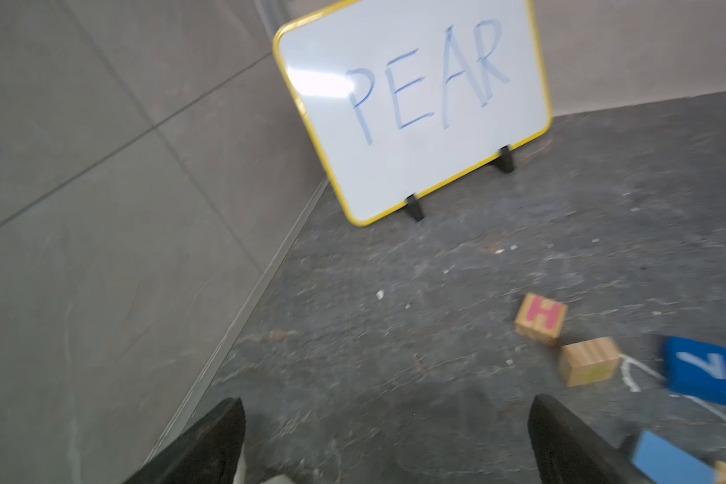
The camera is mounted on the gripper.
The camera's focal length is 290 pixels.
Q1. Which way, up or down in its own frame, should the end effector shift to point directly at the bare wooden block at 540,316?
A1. down

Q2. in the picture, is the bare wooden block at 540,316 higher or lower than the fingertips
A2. higher

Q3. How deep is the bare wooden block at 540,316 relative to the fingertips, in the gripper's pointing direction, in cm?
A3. approximately 12.1 centimeters

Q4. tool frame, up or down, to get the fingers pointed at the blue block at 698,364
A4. down

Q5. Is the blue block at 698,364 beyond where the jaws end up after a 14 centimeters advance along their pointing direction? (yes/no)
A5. no

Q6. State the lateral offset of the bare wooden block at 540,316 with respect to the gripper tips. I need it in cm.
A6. right by 12.1 centimeters

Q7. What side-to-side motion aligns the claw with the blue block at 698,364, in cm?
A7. right by 19.5 centimeters

